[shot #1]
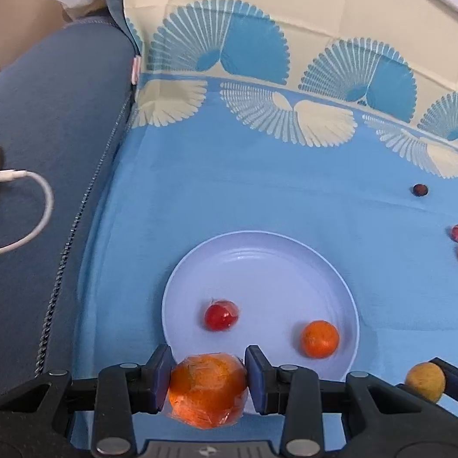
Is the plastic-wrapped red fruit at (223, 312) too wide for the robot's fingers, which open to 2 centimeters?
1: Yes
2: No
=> 1
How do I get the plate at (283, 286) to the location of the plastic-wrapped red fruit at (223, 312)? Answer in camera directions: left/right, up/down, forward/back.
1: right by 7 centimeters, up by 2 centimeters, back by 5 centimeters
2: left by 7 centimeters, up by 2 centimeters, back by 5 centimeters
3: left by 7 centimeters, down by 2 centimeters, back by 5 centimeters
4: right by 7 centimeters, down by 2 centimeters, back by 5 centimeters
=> 3
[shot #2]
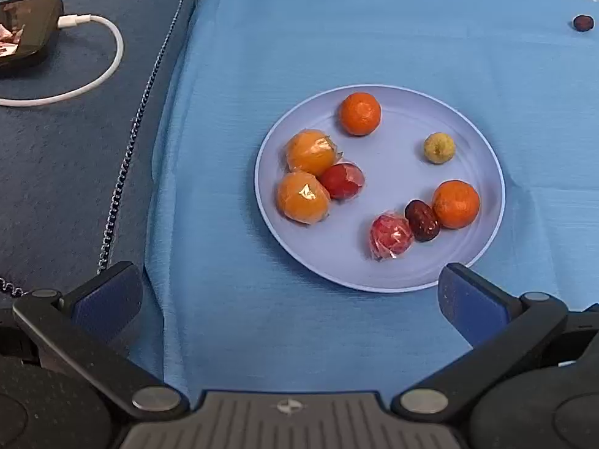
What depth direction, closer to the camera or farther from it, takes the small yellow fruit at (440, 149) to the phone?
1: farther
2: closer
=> 2
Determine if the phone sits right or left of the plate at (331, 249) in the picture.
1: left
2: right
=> 1
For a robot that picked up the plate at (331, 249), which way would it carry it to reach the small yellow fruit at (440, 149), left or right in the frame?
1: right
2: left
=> 1
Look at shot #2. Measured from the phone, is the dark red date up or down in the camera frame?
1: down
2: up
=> 1
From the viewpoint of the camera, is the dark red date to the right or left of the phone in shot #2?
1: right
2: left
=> 1
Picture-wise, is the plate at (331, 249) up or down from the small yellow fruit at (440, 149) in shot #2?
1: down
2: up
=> 1
